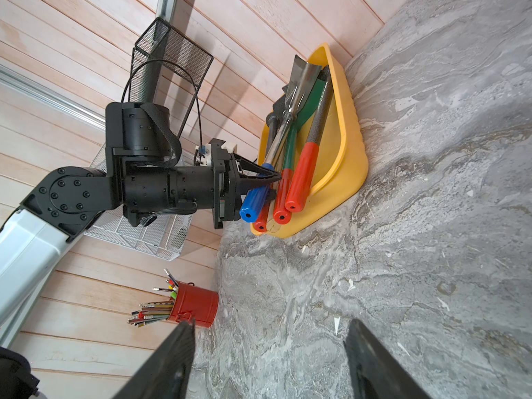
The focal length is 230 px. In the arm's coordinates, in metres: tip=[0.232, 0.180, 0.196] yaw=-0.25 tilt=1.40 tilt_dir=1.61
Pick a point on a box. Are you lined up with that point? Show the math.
Box: pixel (351, 142)
Where the gripper would land if lowered straight down: (495, 384)
Error right in the image ≈ -0.002 m
Error up in the image ≈ 0.241 m
Image right, in the arm's axes = (cos(yaw), sin(yaw)) = (cos(-0.25), sin(-0.25)) = (0.969, -0.247)
Image up, in the arm's axes = (-sin(yaw), cos(yaw)) = (0.247, 0.969)
Move = error right × image right + error up × image up = -0.002 × (0.969, -0.247) + 0.241 × (0.247, 0.969) = (0.058, 0.234) m
New position = tip + move = (0.232, 0.180) + (0.058, 0.234) = (0.290, 0.414) m
Length of the move = √(0.058² + 0.234²) = 0.241 m
Lined up (within 0.02 m)? 0.241 ≥ 0.02, so no
